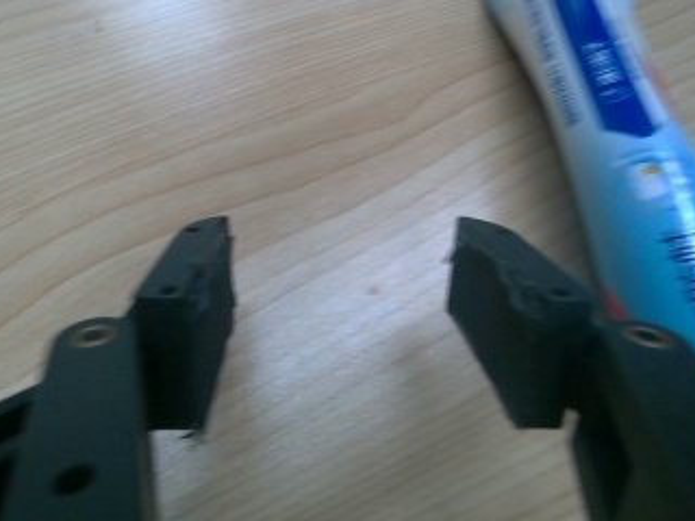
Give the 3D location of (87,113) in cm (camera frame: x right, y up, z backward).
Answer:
(-8.5, 4.8, -14.8)

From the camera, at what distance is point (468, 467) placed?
0.380 ft

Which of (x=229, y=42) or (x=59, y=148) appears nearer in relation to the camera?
(x=59, y=148)

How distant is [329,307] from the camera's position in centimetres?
12.9

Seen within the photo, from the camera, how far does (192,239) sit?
91 mm

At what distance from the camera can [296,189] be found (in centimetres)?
14.4

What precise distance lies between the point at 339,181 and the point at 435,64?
63mm

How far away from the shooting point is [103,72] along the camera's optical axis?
0.156 meters

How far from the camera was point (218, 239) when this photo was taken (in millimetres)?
91

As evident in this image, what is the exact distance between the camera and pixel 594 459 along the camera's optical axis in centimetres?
7.0

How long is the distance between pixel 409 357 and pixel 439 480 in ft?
0.099

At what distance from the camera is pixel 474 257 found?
95 mm

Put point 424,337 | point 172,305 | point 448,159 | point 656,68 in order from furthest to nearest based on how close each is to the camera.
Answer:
point 656,68 > point 448,159 > point 424,337 > point 172,305

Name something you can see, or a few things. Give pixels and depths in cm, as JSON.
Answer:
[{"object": "tube", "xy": [646, 163], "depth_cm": 11.1}]

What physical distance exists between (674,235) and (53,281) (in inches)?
5.93

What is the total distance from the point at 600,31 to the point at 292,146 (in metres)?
0.091

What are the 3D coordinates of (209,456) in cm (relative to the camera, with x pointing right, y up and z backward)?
(-3.3, -4.7, -11.0)

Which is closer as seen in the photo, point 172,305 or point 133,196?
point 172,305
